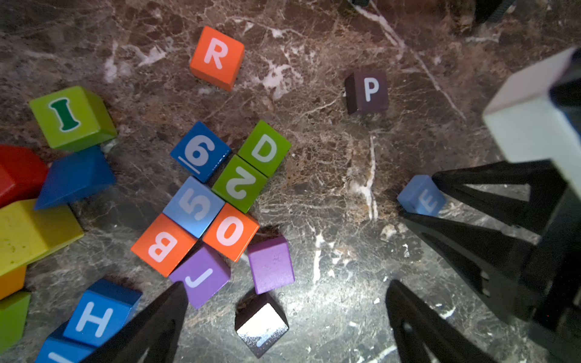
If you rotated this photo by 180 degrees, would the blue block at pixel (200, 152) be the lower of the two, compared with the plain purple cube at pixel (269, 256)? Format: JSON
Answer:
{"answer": "yes"}
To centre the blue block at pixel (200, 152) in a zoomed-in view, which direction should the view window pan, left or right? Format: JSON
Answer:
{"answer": "left"}
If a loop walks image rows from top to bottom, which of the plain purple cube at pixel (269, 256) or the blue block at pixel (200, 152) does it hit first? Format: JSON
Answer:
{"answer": "the blue block"}
